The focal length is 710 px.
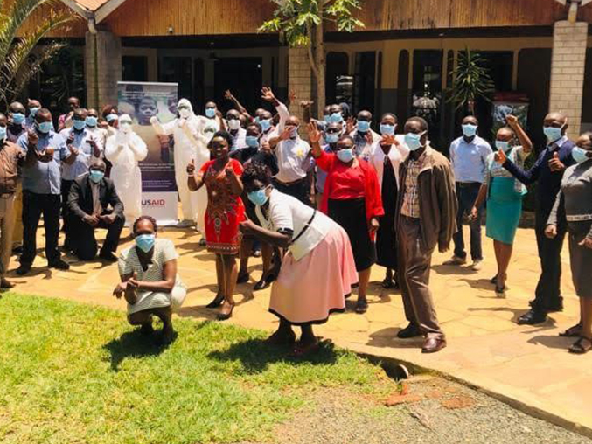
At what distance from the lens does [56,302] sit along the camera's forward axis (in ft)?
23.0

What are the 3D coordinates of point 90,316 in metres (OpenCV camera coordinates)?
(-1.92, 0.89, 6.59)

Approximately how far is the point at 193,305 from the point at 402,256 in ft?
7.47

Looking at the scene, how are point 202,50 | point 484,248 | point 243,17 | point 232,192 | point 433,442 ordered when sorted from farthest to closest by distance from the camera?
point 202,50 > point 243,17 > point 484,248 > point 232,192 > point 433,442

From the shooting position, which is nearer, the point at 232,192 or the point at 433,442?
the point at 433,442

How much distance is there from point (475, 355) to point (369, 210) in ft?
5.71

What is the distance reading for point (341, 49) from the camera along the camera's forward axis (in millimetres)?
19010

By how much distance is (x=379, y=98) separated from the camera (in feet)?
61.0

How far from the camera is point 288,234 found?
5409mm

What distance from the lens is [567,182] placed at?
602 centimetres

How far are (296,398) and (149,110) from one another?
6.76 metres

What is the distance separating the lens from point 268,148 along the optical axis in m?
8.21

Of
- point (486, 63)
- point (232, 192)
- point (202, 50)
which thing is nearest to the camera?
point (232, 192)

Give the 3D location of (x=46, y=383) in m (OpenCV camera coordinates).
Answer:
(-1.83, 1.19, 5.17)

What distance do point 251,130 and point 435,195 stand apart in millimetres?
3426

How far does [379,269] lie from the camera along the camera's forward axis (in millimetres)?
8807

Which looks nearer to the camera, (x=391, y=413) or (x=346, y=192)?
(x=391, y=413)

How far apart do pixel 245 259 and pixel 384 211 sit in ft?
5.45

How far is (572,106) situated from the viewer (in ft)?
39.3

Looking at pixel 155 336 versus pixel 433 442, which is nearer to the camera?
pixel 433 442

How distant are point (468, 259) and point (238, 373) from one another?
4675 millimetres

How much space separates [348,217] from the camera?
690 cm

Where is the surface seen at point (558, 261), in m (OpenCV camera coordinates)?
(2.46, 0.37, 6.82)
